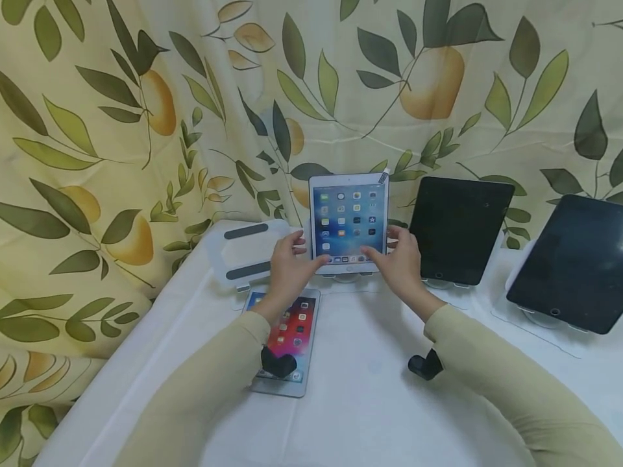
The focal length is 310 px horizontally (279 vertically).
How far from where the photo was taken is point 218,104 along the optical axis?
0.564 meters

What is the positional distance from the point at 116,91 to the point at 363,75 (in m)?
0.360

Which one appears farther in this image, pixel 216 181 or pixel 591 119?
pixel 216 181

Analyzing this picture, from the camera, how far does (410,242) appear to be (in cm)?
48.6

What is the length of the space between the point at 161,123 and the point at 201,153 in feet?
0.508

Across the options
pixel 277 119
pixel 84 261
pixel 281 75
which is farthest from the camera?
pixel 277 119

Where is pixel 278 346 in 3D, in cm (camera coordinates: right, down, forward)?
(-5.4, 20.2, 49.9)

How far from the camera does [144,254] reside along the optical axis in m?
0.612

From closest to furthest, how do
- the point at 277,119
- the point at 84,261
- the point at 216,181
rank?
the point at 84,261
the point at 277,119
the point at 216,181

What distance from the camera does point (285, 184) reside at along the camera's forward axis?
0.674 meters

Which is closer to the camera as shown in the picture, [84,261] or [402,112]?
[84,261]

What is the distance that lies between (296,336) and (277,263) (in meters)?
0.143

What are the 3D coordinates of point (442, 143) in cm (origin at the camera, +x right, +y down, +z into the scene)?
(21.6, -16.5, 51.9)

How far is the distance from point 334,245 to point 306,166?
7.58 inches

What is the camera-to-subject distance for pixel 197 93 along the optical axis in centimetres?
57.6

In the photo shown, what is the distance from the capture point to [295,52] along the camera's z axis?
471mm

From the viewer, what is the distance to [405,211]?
0.663m

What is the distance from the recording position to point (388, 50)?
44.8 cm

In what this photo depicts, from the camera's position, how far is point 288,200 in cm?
69.9

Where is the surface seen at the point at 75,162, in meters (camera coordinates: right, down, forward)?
(-0.340, -0.113, 0.443)

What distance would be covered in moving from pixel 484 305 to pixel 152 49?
2.416 feet

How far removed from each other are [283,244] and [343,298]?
6.70 inches

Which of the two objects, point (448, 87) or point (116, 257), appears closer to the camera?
point (448, 87)
